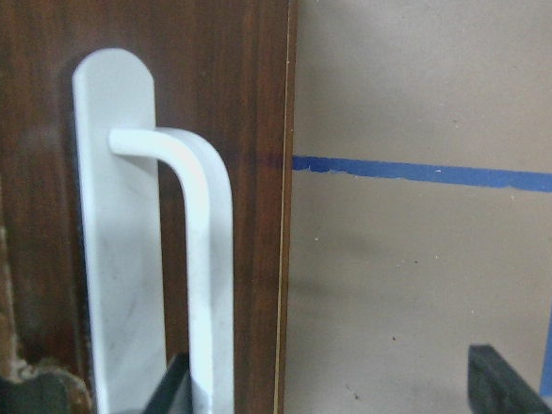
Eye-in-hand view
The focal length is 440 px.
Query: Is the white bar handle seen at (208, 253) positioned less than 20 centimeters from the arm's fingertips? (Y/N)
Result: Y.
